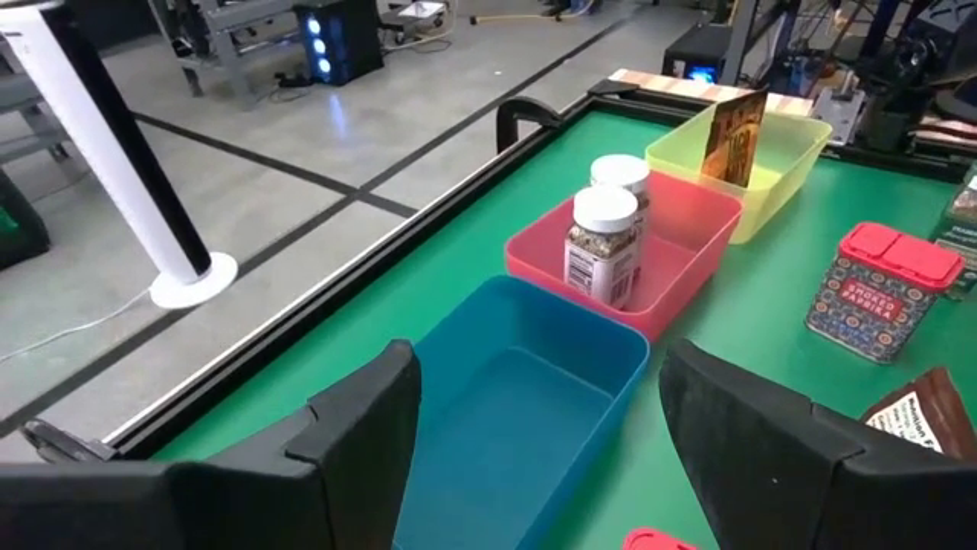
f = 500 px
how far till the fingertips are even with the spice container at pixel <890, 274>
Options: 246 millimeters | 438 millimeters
246 millimeters
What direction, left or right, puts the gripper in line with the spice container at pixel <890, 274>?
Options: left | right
right
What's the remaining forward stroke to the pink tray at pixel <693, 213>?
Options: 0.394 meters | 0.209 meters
0.394 meters
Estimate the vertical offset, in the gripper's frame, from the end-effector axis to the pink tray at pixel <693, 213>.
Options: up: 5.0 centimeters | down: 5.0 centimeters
down: 5.0 centimeters
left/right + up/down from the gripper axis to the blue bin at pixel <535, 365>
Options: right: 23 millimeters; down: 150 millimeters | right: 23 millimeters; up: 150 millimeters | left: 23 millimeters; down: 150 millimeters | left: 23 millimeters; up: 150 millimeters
right: 23 millimeters; down: 150 millimeters
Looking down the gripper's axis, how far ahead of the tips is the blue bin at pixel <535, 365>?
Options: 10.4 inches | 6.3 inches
10.4 inches
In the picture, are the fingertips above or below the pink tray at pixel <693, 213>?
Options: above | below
below
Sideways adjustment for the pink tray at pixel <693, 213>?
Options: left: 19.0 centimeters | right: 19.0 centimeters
right: 19.0 centimeters
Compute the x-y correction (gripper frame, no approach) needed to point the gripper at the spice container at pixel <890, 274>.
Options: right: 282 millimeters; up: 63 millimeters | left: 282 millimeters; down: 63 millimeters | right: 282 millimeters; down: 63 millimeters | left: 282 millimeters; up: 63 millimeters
right: 282 millimeters; down: 63 millimeters
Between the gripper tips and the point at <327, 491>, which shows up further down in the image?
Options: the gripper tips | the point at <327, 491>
the point at <327, 491>
